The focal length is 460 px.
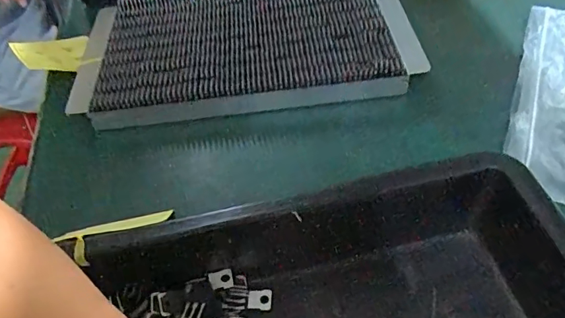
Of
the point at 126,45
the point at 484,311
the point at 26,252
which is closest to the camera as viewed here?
the point at 26,252

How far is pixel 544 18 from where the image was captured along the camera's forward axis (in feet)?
1.831

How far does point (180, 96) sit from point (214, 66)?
56 millimetres

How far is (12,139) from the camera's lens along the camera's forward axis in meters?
0.994

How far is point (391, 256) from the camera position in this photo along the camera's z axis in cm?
34.2

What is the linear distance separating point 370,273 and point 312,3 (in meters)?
0.381

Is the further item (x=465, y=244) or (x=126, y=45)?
(x=126, y=45)

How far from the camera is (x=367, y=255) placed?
345mm

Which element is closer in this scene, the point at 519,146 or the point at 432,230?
the point at 432,230

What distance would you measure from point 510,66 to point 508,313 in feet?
1.036

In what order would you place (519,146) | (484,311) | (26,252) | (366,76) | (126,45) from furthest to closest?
(126,45) → (366,76) → (519,146) → (484,311) → (26,252)

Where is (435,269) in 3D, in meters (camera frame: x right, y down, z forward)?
(0.112, 0.081, 0.335)

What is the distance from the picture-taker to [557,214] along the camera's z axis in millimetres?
320

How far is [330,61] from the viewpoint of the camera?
19.72 inches

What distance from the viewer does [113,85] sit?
0.497m

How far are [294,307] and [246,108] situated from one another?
0.765ft

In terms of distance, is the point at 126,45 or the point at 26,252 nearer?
the point at 26,252

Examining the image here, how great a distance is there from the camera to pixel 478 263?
1.079ft

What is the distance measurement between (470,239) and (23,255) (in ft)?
0.941

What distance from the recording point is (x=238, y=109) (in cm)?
49.6

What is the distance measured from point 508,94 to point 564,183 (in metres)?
0.134

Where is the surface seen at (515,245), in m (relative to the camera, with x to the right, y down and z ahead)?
(0.163, 0.061, 0.322)

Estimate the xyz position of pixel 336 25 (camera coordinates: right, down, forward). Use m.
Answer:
(0.063, -0.155, 0.552)
